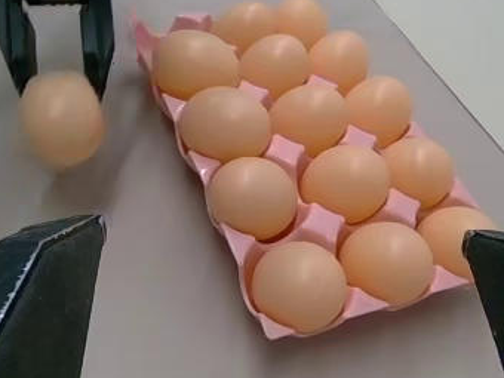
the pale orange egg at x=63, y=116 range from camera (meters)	0.27
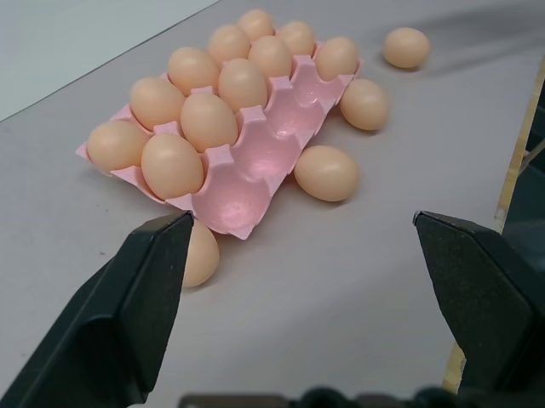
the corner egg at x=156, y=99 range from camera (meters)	0.24
